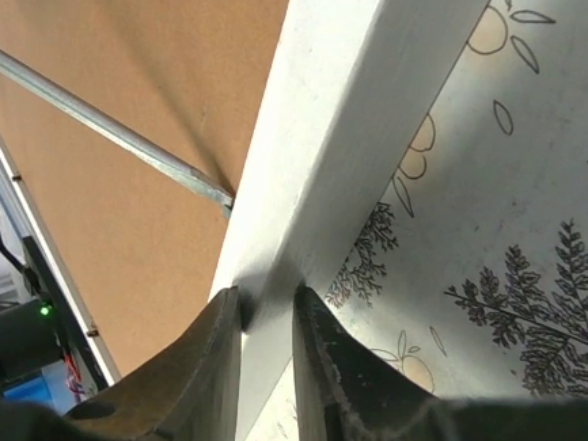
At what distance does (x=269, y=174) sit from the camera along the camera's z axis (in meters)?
0.118

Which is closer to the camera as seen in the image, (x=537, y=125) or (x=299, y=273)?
(x=537, y=125)

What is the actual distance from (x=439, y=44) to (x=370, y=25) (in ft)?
0.053

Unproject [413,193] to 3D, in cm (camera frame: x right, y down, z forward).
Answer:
(2.4, -0.6, 12.2)

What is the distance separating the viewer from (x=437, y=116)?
111mm

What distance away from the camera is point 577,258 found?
9.6 cm

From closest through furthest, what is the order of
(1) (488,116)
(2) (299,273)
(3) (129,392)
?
(3) (129,392) < (1) (488,116) < (2) (299,273)

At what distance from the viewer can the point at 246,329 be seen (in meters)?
0.146

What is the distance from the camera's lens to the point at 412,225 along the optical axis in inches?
4.95

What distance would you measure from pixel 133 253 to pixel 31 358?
29.6 cm

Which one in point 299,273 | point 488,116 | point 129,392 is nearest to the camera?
point 129,392

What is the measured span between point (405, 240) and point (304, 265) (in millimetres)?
24

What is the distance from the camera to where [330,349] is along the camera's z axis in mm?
99

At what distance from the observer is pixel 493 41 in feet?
0.317

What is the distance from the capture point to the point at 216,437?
94mm

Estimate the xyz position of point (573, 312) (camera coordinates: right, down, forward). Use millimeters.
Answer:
(47, 16, 100)

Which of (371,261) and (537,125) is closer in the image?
(537,125)

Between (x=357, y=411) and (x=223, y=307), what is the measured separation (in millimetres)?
57

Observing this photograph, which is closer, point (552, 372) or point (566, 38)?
point (566, 38)

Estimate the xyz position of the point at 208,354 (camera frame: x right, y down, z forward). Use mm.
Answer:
(-14, 22, 96)

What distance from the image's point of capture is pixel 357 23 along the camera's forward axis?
8.9 centimetres

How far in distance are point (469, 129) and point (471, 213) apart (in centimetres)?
1.6

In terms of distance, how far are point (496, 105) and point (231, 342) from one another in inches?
2.64
